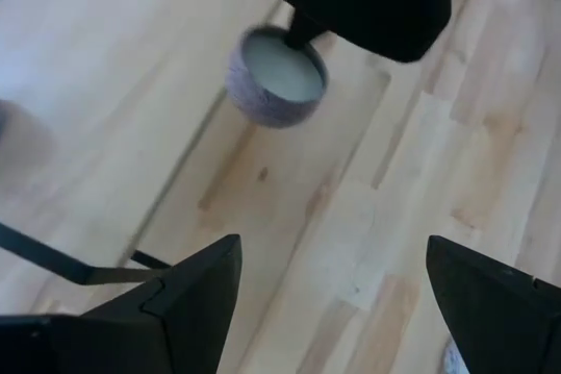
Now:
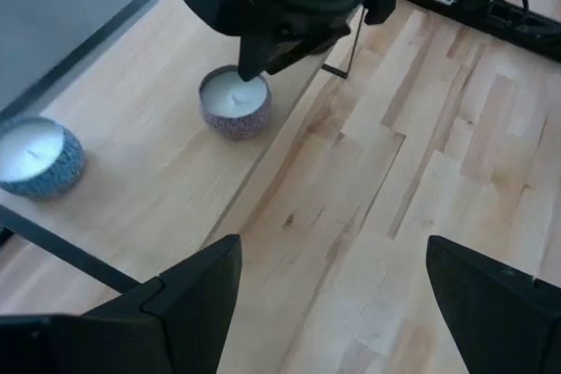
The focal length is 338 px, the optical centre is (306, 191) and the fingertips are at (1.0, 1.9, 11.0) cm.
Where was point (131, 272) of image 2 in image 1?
[65, 247]
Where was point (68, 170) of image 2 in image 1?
out of view
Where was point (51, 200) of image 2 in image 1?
out of view
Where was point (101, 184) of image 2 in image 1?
[25, 142]
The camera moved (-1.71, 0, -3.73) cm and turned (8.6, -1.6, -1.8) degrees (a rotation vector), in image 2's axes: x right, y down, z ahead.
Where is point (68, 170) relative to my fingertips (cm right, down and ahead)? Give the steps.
In image 1: out of view, so can't triangulate
Depth ~ 26.2 cm
Right of the camera ~ -18.7 cm
Down from the camera ~ -1.7 cm
Offset = (right, down, depth) - fingertips = (-18.7, -1.7, 26.2) - (1.0, 1.9, 11.0) = (-19.7, -3.6, 15.2) cm
Between the fingers? no
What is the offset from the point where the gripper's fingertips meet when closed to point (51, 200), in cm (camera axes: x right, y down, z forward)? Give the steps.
In image 1: out of view, so can't triangulate
Depth ~ 26.8 cm
Right of the camera ~ -20.5 cm
Down from the camera ~ 0.7 cm
Offset = (right, down, depth) - fingertips = (-20.5, 0.7, 26.8) - (1.0, 1.9, 11.0) = (-21.5, -1.2, 15.8) cm
Between the fingers? no
